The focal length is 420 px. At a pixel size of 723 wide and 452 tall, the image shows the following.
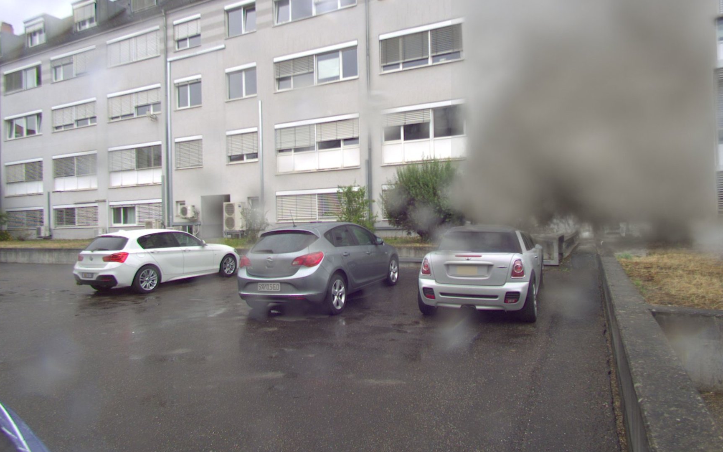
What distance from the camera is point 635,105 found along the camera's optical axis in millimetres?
13993

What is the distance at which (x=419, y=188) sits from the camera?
38.8ft

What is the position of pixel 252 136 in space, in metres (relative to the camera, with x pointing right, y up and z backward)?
(-5.30, 4.21, -19.77)

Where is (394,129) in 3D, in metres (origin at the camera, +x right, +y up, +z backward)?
(1.60, 4.59, -20.44)

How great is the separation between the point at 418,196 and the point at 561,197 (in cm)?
625

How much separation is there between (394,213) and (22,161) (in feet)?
90.3

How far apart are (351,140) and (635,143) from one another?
1225cm

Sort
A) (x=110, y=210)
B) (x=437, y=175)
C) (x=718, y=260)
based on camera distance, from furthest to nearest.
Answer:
(x=110, y=210) > (x=437, y=175) > (x=718, y=260)

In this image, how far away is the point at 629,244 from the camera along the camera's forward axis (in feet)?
28.5

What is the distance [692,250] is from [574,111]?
735cm

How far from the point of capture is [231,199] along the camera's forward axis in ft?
66.3

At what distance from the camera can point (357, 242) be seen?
768 centimetres

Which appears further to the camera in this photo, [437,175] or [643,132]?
[643,132]

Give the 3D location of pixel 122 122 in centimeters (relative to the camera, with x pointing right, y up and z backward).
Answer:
(-1365, 573, -2302)

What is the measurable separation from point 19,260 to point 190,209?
7526 millimetres

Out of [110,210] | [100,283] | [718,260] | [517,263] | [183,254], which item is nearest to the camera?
[517,263]

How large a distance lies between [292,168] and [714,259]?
15208mm

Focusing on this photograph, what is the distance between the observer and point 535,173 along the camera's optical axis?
1514 cm

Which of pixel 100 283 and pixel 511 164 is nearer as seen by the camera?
pixel 100 283

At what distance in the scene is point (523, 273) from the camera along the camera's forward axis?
19.0 feet

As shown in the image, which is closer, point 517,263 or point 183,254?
point 517,263

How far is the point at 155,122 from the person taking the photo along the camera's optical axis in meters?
22.0

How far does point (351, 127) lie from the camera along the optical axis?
58.6 feet
